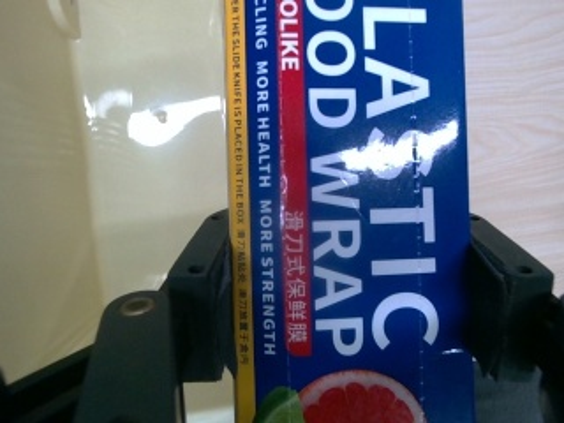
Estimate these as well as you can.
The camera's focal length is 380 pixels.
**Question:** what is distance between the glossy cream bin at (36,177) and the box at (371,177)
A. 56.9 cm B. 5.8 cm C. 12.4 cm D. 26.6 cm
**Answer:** D. 26.6 cm

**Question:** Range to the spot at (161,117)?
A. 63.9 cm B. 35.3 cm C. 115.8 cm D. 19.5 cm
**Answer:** B. 35.3 cm

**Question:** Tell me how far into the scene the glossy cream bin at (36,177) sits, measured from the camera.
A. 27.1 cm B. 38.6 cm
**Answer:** A. 27.1 cm

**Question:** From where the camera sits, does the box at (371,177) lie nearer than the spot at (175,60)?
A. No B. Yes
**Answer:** B. Yes

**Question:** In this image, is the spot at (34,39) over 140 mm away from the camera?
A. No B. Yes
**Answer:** B. Yes

